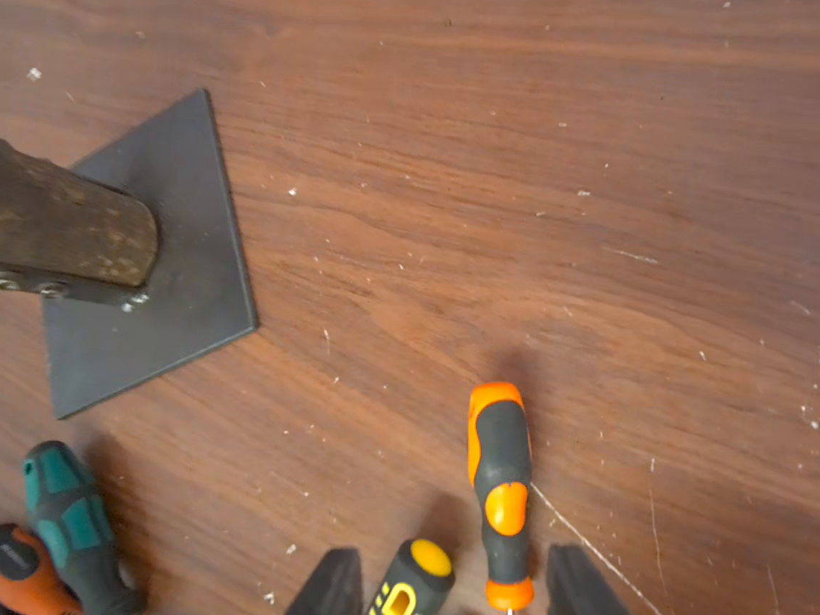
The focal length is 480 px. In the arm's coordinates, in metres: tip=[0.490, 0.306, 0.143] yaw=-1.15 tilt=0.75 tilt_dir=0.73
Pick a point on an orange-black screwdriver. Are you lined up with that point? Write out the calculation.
Orange-black screwdriver: pixel (501, 488)
Spot straight below the gripper: (517, 506)
Offset right in the picture ≈ -0.006 m
Offset up in the picture ≈ 0.006 m
Picture right, in the arm's axes = (cos(yaw), sin(yaw)) = (cos(-1.15), sin(-1.15)) = (0.408, -0.913)
Picture up, in the arm's axes = (-sin(yaw), cos(yaw)) = (0.913, 0.408)
Move = offset right × picture right + offset up × picture up = -0.006 × (0.408, -0.913) + 0.006 × (0.913, 0.408) = (0.003, 0.008) m
Goal = tip + move = (0.490, 0.306) + (0.003, 0.008) = (0.493, 0.314) m
Length of the move = √(0.003² + 0.008²) = 0.009 m
Lined up (within 0.02 m)? 0.009 < 0.02, so yes
